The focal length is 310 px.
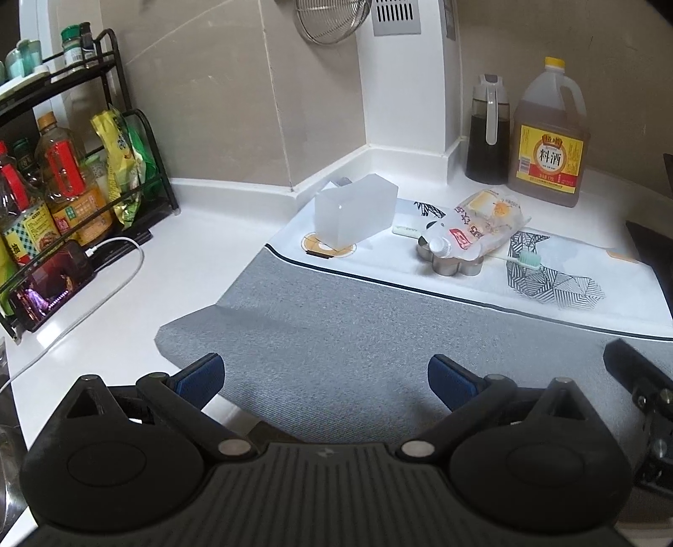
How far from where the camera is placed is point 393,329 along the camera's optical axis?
0.27m

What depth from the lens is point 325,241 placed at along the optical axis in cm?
37.4

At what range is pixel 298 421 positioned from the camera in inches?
7.50

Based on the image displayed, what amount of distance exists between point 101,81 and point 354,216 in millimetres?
637

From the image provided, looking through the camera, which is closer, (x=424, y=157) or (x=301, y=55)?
(x=301, y=55)

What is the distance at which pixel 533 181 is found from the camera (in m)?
0.43

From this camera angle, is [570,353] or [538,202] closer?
[570,353]

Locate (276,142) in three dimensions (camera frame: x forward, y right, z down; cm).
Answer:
(36.9, -6.7, -17.4)

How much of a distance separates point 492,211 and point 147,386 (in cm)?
38.6

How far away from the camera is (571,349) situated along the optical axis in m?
0.21

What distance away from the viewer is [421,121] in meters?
0.46

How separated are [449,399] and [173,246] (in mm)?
460

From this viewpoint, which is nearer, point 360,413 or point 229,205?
point 360,413

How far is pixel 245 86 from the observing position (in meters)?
0.33

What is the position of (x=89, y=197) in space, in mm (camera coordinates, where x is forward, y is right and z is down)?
(397, -400, -136)

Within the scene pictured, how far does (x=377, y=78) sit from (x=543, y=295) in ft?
1.39

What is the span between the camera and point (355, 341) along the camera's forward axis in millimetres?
260

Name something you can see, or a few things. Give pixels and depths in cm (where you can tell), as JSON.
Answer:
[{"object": "dark oil bottle", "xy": [488, 135], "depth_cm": 43.0}, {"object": "white cap", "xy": [439, 245], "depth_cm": 29.4}, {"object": "green-headed toothbrush", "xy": [526, 259], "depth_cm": 30.8}, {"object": "charging phone", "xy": [46, 286]}, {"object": "flower-shaped metal mould", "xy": [450, 263], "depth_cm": 30.4}, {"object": "cooking wine jug", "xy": [549, 139], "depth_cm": 37.4}]
